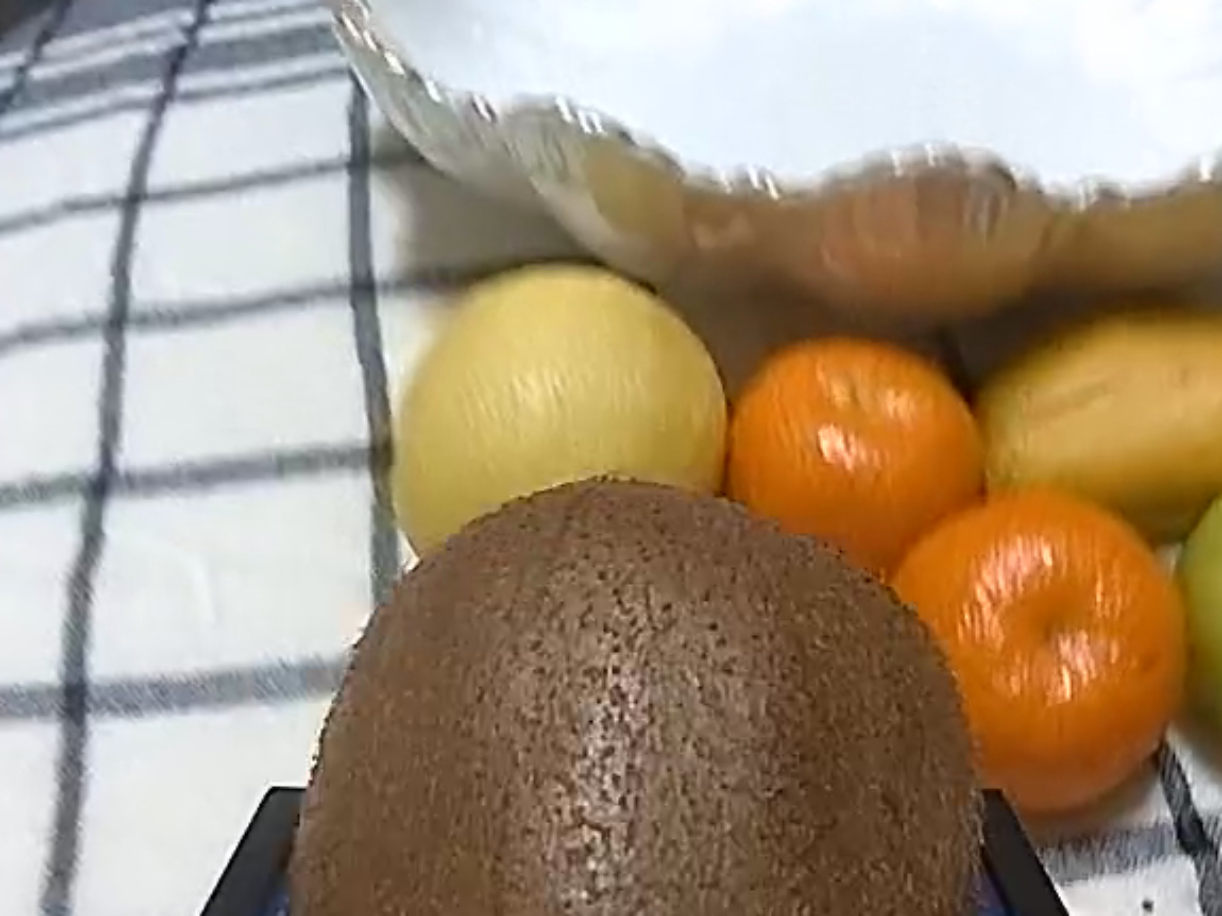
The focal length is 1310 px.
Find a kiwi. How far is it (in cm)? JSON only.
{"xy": [640, 806], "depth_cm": 8.5}
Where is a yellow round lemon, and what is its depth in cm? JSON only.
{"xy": [557, 375], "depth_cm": 20.4}
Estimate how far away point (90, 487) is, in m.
0.260
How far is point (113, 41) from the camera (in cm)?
40.2
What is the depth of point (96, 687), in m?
0.224
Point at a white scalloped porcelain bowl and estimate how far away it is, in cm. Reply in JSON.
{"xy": [887, 20], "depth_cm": 36.1}
